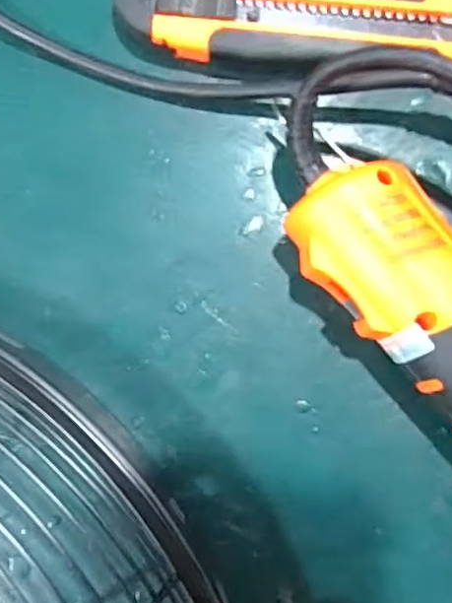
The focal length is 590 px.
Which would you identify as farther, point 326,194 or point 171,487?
point 171,487

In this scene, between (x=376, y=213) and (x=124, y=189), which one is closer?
(x=376, y=213)

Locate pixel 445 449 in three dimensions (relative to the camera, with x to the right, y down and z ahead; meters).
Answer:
(0.083, 0.056, 0.234)

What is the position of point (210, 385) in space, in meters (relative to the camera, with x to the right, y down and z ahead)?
(-0.007, 0.034, 0.239)

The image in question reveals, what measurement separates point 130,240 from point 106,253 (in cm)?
1.1

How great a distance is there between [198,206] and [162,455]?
103 millimetres

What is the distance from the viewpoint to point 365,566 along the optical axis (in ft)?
0.757

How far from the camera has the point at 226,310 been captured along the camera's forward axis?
24.2 centimetres

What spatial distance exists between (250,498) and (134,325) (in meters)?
0.083

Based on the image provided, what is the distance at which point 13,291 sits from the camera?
9.56 inches

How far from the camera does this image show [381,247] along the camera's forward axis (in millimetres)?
205

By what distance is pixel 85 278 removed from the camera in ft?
0.790

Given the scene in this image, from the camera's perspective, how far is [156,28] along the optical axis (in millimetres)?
234

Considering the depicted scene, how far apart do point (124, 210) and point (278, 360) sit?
0.088 metres

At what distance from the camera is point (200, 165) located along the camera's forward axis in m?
0.245

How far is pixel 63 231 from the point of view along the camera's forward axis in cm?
24.1

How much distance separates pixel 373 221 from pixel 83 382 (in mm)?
129

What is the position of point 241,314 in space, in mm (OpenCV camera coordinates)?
(6, 5, 242)

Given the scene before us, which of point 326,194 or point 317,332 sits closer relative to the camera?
point 326,194

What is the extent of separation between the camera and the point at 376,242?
0.205m

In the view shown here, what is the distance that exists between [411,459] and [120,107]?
0.183 metres
